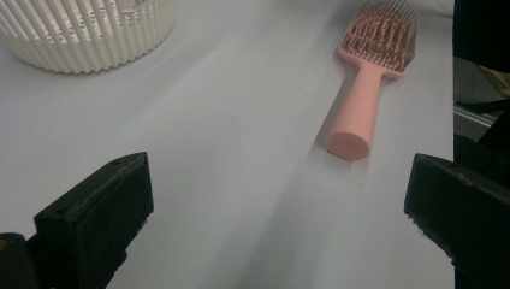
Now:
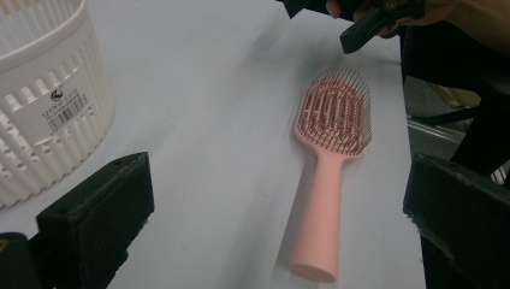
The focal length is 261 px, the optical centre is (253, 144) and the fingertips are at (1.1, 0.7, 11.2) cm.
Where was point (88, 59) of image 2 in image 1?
out of view
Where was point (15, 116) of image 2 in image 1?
out of view
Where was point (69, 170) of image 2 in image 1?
[132, 58]
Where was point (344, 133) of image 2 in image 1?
[387, 51]
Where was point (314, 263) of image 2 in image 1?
[350, 129]
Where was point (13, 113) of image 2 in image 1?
out of view
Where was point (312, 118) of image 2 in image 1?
[356, 41]
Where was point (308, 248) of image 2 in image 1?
[347, 119]
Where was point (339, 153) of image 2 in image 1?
[381, 66]
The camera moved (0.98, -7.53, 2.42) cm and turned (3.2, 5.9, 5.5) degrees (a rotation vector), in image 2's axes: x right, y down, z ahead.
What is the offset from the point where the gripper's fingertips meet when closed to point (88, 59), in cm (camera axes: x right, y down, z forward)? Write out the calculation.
In image 1: out of view, so can't triangulate
Depth by eye ≈ 17.7 cm
Right of the camera = (x - centre x) × depth / focal length = (88 - 253) × 17.7 / 261 = -11.2 cm
Down from the camera = (y - centre y) × depth / focal length = (59 - 144) × 17.7 / 261 = -5.8 cm
Offset = (right, down, depth) - fingertips = (-11.2, -5.8, 17.7) - (1.1, 0.7, 11.2) = (-12.3, -6.5, 6.5) cm
Would the fingertips close on that exact spot? no
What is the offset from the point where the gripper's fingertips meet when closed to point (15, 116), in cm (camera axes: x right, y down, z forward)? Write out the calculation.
In image 1: out of view, so can't triangulate
Depth by eye ≈ 13.9 cm
Right of the camera = (x - centre x) × depth / focal length = (15 - 253) × 13.9 / 261 = -12.7 cm
Down from the camera = (y - centre y) × depth / focal length = (116 - 144) × 13.9 / 261 = -1.5 cm
Offset = (right, down, depth) - fingertips = (-12.7, -1.5, 13.9) - (1.1, 0.7, 11.2) = (-13.8, -2.2, 2.7) cm
Would the fingertips close on that exact spot? no
